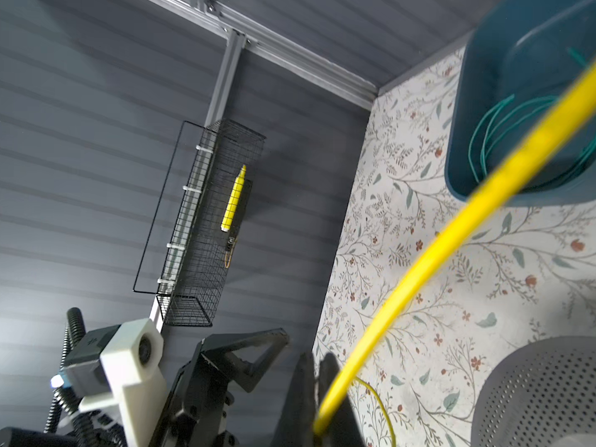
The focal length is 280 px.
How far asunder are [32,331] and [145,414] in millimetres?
578

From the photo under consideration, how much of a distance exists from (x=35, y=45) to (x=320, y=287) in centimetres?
77.8

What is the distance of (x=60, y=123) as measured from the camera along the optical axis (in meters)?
0.585

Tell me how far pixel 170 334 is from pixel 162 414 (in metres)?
0.499

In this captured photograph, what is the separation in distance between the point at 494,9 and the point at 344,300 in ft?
1.754

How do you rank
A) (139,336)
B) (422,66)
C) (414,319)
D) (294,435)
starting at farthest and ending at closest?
(422,66), (414,319), (139,336), (294,435)

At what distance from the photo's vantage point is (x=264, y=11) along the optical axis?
0.599 meters

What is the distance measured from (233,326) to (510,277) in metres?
0.605

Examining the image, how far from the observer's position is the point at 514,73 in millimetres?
341

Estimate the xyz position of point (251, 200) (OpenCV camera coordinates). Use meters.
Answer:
(-0.113, -0.054, 0.705)

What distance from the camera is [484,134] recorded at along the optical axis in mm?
349

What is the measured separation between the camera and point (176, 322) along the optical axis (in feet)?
2.183

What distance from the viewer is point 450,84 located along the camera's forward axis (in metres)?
0.457

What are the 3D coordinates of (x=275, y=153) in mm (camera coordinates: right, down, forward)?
(-55, -169, 713)

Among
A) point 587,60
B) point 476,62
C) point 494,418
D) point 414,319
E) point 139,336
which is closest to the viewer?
point 139,336

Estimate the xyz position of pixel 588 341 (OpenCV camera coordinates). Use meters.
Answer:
(0.202, 0.077, 0.183)

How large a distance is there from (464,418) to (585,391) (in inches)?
6.87

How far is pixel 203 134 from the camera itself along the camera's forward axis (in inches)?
25.14

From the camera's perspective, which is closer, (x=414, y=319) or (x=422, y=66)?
(x=414, y=319)

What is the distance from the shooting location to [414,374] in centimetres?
40.2

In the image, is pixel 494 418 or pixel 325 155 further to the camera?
pixel 325 155

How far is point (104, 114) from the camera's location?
0.604 metres

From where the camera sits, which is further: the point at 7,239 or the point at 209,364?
the point at 7,239
